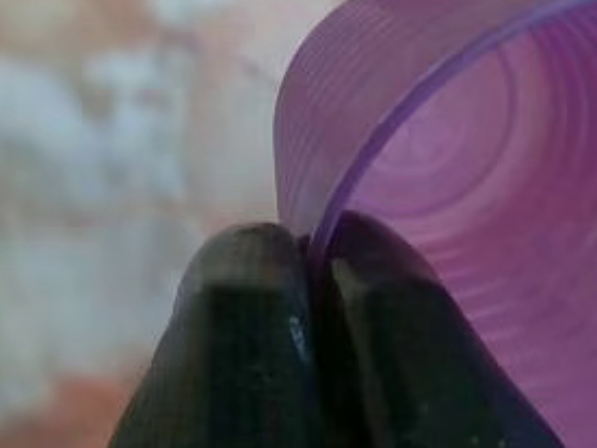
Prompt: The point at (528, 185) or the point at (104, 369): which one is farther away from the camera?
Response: point at (104, 369)

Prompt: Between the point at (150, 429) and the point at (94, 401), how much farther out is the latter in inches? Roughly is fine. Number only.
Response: 6

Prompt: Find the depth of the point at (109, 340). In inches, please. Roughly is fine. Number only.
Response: 9

